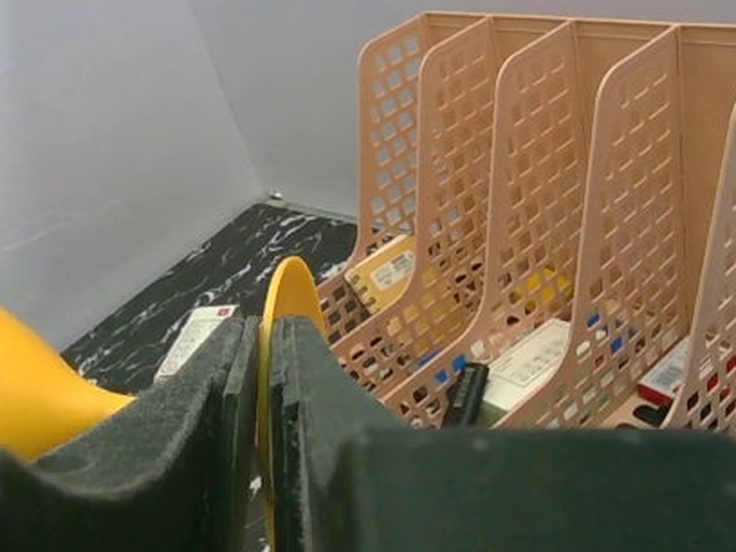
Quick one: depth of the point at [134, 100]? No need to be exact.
89 cm

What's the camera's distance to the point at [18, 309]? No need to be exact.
84 cm

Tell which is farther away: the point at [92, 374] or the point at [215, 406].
the point at [92, 374]

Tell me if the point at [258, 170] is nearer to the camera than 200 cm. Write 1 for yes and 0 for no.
1

